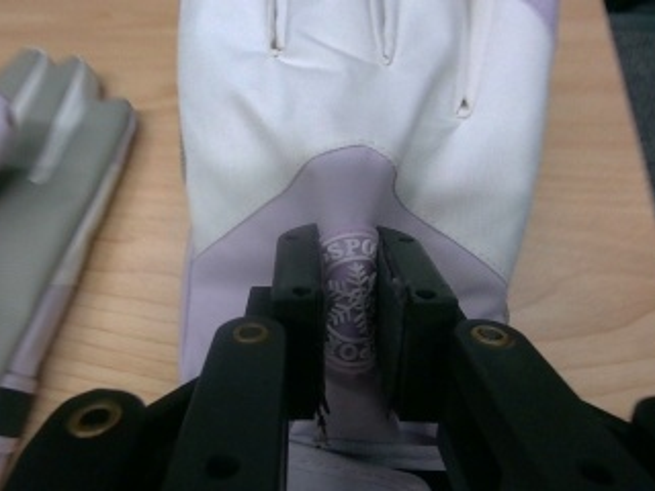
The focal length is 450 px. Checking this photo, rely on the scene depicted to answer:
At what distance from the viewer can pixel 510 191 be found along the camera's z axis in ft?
0.439

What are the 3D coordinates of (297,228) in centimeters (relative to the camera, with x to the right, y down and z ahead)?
(-0.7, -0.4, 10.3)

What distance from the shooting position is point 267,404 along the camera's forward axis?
56 mm

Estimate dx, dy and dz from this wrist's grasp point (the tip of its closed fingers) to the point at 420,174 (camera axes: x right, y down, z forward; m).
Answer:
(0.023, -0.028, 0.010)

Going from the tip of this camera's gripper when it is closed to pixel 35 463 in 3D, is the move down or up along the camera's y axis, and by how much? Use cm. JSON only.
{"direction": "down", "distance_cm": 1.7}

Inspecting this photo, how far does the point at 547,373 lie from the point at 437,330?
18 mm

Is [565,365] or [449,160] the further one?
[565,365]

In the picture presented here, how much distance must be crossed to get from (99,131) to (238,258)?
0.451 ft

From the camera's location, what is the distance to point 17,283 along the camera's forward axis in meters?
0.167

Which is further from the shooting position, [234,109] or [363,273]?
[234,109]

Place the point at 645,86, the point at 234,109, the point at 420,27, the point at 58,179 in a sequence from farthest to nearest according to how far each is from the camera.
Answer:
1. the point at 645,86
2. the point at 58,179
3. the point at 420,27
4. the point at 234,109

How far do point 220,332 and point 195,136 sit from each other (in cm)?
8.0

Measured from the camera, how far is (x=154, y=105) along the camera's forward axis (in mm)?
237

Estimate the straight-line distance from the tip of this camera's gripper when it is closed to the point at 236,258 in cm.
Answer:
2.6

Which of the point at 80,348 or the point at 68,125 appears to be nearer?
the point at 80,348

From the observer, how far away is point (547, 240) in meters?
0.192

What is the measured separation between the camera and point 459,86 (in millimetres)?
144

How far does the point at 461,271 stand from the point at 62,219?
0.164 m

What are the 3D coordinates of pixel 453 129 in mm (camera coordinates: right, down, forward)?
(37, -34, 134)

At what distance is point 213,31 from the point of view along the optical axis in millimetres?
139

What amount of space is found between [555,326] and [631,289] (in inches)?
1.38

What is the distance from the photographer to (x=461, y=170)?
128 mm

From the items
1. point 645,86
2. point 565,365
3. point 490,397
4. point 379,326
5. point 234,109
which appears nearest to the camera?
point 490,397

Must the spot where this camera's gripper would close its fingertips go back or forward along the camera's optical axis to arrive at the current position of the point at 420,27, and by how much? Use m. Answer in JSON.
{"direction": "forward", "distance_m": 0.030}

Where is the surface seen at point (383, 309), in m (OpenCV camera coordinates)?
(0.011, 0.013, 0.089)

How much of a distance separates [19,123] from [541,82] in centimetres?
22.9

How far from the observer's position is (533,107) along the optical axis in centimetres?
14.7
